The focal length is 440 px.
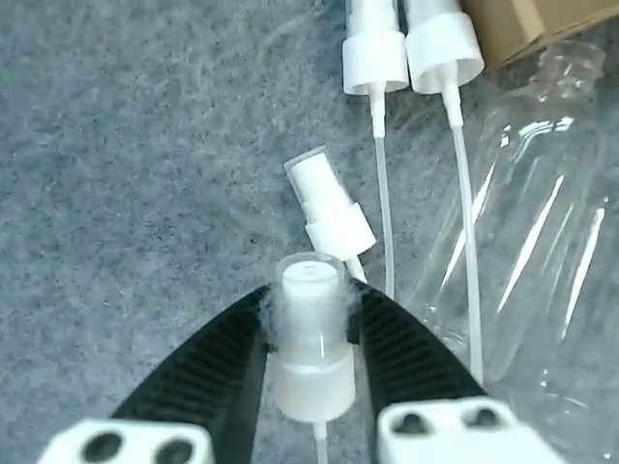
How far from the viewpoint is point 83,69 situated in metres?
0.174

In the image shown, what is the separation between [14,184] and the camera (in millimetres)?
187

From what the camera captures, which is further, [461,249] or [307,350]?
[461,249]

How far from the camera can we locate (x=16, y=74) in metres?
0.177

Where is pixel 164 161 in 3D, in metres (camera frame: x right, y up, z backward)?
(-0.059, 0.028, -0.178)

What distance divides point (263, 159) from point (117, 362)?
11.3cm

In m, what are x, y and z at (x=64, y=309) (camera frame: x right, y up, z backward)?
(-0.109, -0.035, -0.196)

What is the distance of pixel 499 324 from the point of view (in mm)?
176

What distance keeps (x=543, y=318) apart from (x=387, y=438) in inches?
5.03

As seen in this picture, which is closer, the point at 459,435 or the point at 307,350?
the point at 459,435

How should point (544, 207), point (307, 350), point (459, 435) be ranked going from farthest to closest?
point (544, 207) > point (307, 350) > point (459, 435)

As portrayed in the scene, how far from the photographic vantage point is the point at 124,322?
0.194 meters

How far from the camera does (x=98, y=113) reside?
0.177 m

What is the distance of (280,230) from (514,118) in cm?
9.8

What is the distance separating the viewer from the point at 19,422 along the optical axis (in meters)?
0.209

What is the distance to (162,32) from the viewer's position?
16.9cm

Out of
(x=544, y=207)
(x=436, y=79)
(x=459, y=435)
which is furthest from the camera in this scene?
(x=544, y=207)

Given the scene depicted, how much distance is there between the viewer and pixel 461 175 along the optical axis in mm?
168

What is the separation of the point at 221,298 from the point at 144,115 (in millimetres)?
81

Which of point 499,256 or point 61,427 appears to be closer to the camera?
point 499,256

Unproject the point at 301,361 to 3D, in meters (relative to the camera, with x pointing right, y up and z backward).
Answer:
(-0.002, -0.036, -0.122)

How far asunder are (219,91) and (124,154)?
47 millimetres
